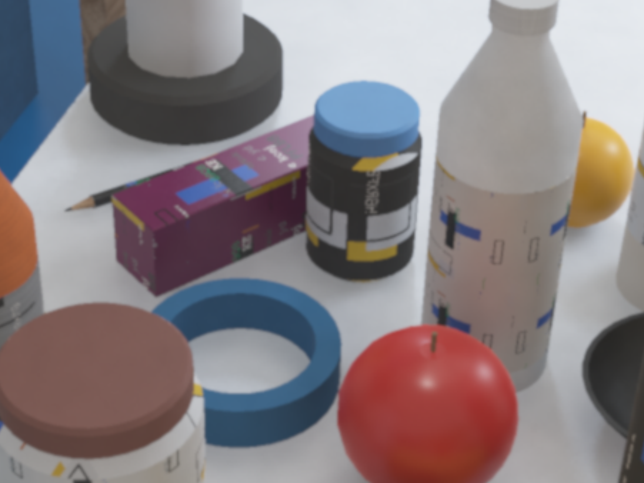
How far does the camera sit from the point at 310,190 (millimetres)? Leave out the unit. 835
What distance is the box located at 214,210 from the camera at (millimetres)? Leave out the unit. 833
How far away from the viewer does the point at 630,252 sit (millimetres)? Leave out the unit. 834
